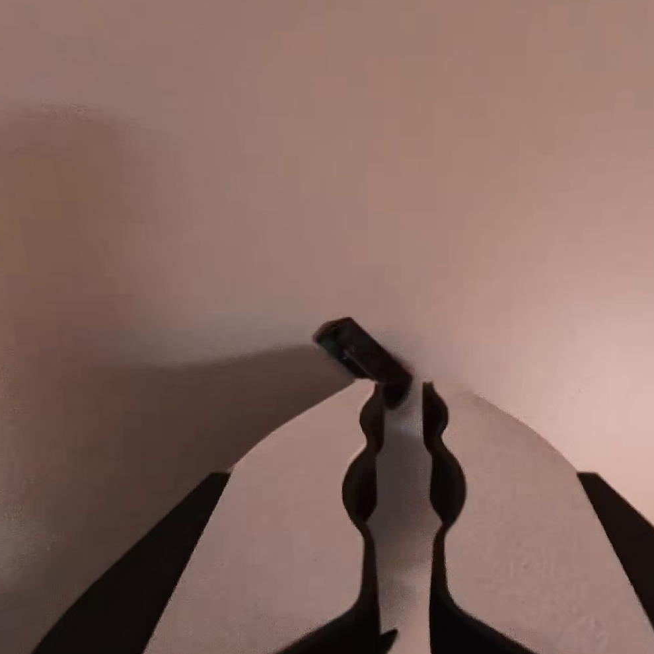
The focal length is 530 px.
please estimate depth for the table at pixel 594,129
around 14.9 centimetres
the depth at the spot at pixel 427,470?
around 15.9 centimetres
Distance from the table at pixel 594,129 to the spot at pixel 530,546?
around 12.4 centimetres
